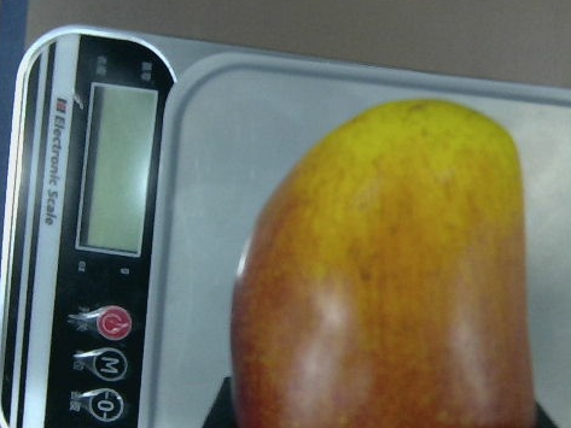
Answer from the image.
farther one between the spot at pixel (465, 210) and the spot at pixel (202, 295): The spot at pixel (202, 295)
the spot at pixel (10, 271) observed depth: 19.3cm
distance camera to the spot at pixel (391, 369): 12.5cm
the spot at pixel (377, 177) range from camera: 13.0cm
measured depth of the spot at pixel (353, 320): 12.6cm
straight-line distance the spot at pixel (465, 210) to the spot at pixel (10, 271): 14.9cm
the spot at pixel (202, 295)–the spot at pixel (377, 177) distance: 7.4cm
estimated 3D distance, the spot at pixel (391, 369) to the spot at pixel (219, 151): 8.1cm
